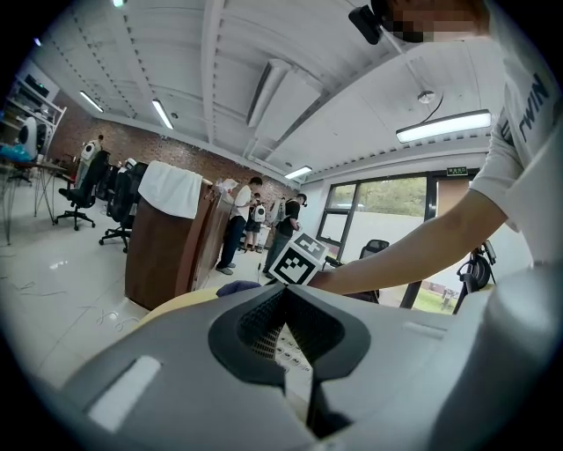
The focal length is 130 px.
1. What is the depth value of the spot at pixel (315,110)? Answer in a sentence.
The depth of the spot at pixel (315,110) is 1.64 m.
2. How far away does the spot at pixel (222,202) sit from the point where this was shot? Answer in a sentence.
In camera coordinates, the spot at pixel (222,202) has a depth of 1.04 m.
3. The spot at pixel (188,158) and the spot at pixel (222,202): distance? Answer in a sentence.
The distance from the spot at pixel (188,158) to the spot at pixel (222,202) is 3.62 m.
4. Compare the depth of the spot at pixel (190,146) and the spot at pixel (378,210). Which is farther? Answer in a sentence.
Between the spot at pixel (190,146) and the spot at pixel (378,210), the one lying at greater depth is the spot at pixel (190,146).
